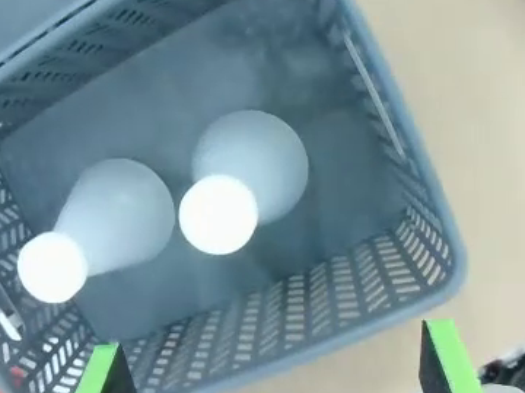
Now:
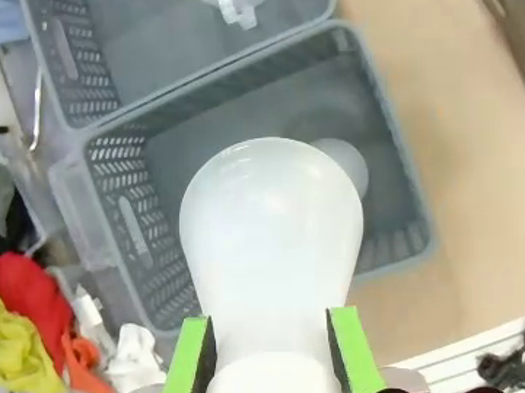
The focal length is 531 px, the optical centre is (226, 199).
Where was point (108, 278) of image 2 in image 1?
hidden
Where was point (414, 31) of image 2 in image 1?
out of view
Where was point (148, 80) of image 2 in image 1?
out of view
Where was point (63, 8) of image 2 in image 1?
out of view
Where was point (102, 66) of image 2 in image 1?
out of view
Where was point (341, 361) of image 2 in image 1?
on the gripper
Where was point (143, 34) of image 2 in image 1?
out of view
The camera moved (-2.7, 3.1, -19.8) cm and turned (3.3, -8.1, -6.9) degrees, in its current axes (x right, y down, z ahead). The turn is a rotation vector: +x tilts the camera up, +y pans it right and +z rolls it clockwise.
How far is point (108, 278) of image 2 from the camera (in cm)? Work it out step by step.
Match in image 1: hidden, so can't triangulate
Depth ≈ 171.3 cm
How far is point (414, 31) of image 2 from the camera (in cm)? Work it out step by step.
Match in image 1: out of view, so can't triangulate
Depth ≈ 53.0 cm
